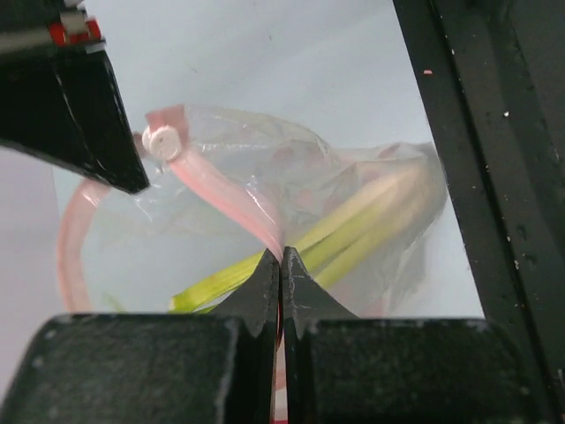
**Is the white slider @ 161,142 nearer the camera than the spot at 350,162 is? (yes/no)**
Yes

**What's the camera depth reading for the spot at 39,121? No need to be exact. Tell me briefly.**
16 cm.

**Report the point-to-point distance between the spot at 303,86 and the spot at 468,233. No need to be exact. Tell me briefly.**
Around 27 cm.

